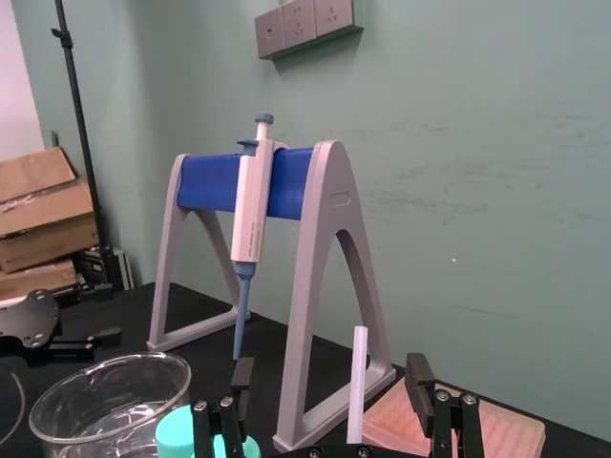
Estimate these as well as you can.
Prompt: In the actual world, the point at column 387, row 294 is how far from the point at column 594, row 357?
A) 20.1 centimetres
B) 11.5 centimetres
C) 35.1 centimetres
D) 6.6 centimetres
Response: C)

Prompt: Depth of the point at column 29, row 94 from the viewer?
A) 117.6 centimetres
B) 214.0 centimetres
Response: B)

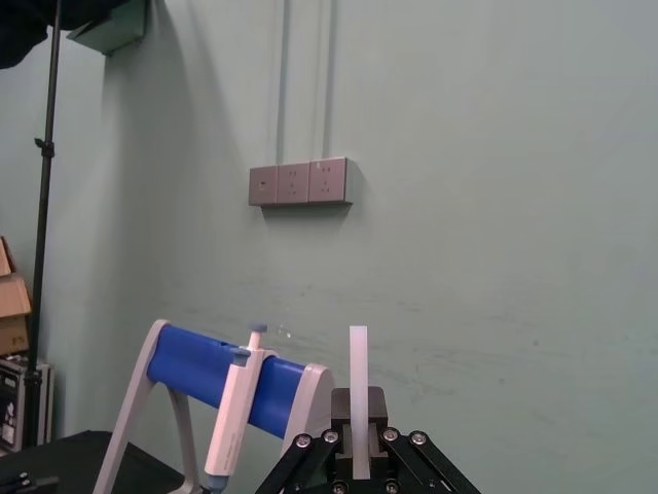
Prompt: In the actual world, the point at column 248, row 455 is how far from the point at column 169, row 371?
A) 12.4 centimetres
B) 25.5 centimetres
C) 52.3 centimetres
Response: C)

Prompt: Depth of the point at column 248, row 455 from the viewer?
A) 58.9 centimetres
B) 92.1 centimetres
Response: B)

